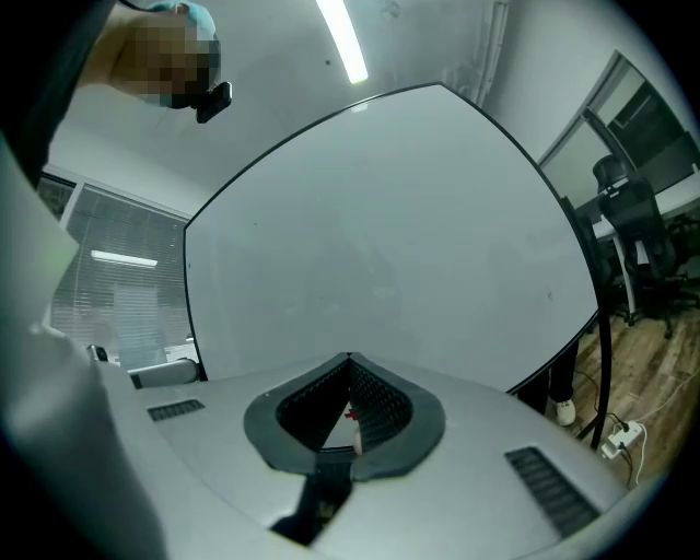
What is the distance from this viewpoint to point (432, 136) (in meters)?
0.305

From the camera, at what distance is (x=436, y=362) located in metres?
0.254

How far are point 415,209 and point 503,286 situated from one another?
0.728 feet

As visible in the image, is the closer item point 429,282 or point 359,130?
point 429,282

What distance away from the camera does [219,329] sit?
39.2 cm

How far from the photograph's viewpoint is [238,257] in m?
0.397

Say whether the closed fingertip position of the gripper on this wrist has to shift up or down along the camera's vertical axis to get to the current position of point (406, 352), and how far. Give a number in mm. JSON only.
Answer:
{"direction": "down", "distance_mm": 81}

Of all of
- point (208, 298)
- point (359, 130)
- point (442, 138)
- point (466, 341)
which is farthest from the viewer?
point (208, 298)

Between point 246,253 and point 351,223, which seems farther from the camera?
point 246,253

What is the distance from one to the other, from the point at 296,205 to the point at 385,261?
0.249 meters

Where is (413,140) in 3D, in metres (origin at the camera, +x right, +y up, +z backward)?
(0.152, 0.327, -0.315)

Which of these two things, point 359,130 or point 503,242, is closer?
point 503,242

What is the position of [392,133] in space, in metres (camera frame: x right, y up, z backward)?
(0.104, 0.359, -0.331)

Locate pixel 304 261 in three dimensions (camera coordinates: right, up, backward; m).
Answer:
(-0.097, 0.032, -0.342)

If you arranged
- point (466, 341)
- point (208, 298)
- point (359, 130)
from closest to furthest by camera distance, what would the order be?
point (466, 341)
point (359, 130)
point (208, 298)

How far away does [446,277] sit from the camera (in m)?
0.269

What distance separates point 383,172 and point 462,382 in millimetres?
449

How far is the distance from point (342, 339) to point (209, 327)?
0.433 m

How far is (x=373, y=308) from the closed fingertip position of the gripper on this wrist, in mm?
194

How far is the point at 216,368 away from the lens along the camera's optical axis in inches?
15.19

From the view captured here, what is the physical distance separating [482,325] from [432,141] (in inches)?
16.34

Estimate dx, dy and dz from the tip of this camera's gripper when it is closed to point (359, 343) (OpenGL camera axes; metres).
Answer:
(0.023, -0.071, -0.186)

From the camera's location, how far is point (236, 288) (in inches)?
15.22

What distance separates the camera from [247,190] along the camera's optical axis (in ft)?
1.392

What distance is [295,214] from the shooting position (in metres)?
0.363

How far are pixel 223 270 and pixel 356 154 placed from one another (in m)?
0.474

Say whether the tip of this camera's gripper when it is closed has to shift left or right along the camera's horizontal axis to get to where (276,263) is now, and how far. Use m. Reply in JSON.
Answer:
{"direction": "left", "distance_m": 0.164}
